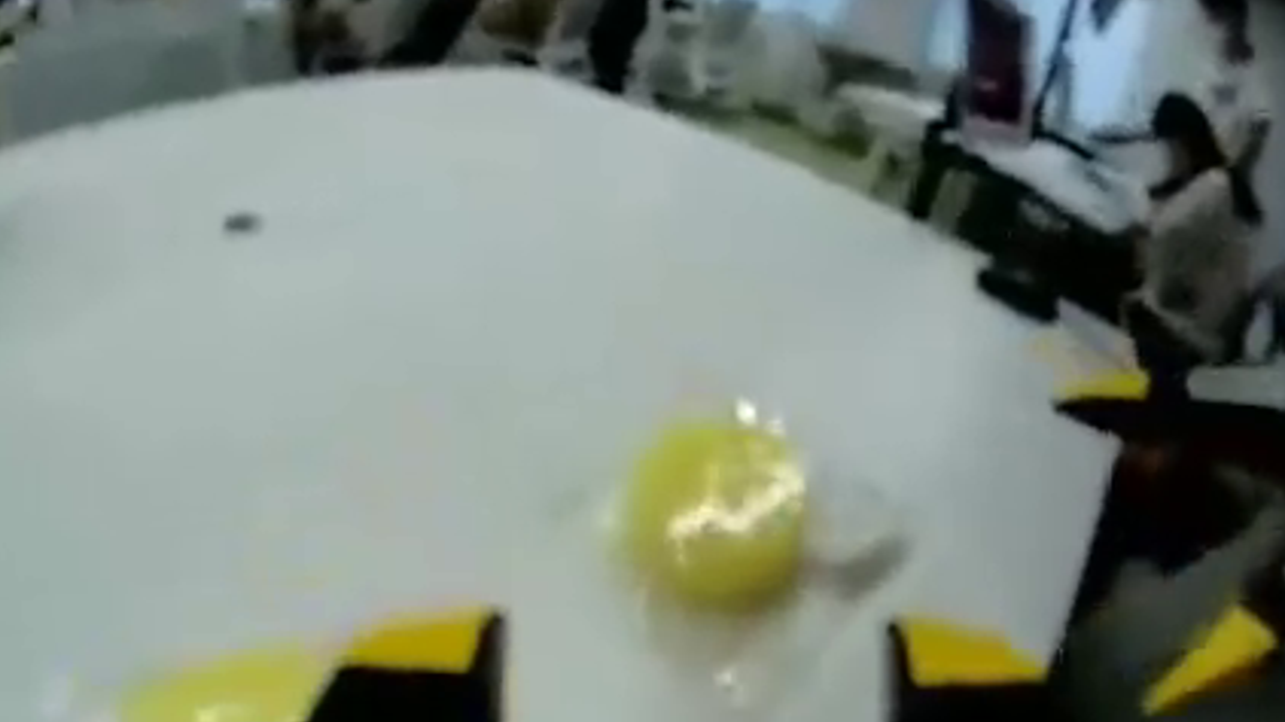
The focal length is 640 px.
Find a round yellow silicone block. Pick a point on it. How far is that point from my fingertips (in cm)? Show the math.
Where the fingertips would meet: at (684, 570), depth ≈ 12.4 cm
Round yellow silicone block: at (714, 510), depth ≈ 23.3 cm
Forward = object depth − fingertip depth = 23.3 − 12.4 = 10.9 cm
Right of the fingertips ≈ 0.9 cm
Down from the fingertips ≈ 1.9 cm
Straight-line distance = √(forward² + right² + down²) = √(10.9² + 0.9² + 1.9²) = 11.1 cm
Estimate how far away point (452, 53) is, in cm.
192.6
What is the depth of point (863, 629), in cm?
24.2
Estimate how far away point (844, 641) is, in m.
0.23
